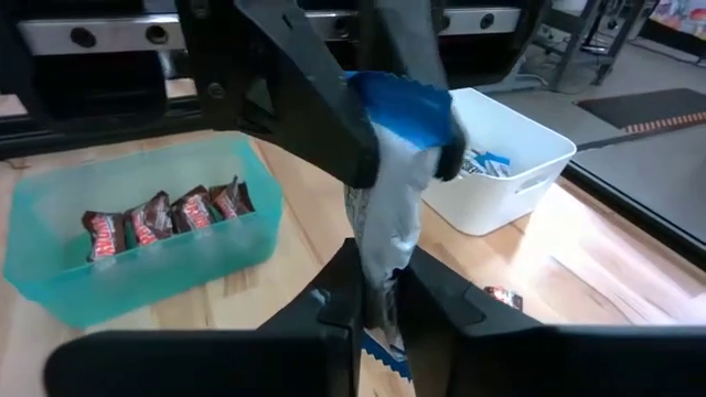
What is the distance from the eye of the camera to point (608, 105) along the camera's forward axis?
111.27 inches

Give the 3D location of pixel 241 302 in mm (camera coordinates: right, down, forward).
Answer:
(-89, 86, 290)

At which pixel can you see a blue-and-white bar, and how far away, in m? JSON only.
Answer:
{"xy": [399, 165], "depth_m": 0.071}

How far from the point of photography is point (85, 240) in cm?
32.3

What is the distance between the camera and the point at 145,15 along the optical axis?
0.109 metres

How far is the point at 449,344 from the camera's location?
2.46 inches

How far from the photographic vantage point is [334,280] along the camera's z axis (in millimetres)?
76

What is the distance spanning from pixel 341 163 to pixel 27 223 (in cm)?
30.7

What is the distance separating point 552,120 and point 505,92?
0.519 m

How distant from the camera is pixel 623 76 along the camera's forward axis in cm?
333.8

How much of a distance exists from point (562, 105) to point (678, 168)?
881mm

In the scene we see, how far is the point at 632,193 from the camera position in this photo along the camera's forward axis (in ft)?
6.288

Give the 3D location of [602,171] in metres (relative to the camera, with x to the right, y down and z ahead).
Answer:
(1.456, -0.145, 2.063)

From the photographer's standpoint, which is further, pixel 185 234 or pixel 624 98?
pixel 624 98

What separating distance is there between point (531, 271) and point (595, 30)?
3.856 m

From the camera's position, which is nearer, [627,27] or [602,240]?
[602,240]

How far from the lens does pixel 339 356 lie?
0.045 m

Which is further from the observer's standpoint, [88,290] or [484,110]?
[484,110]
